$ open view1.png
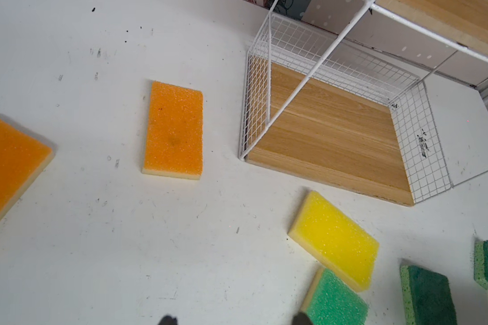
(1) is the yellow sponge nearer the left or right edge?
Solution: right
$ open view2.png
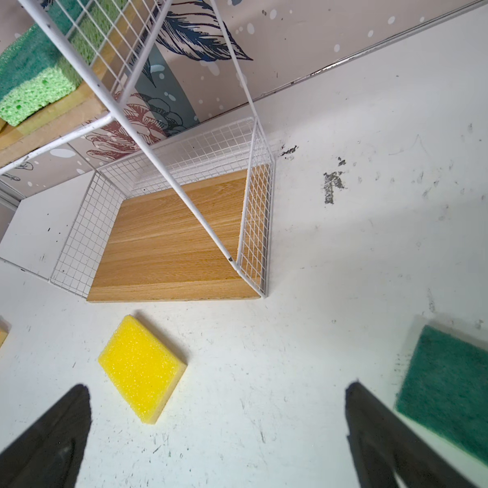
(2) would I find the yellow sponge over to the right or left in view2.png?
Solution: left
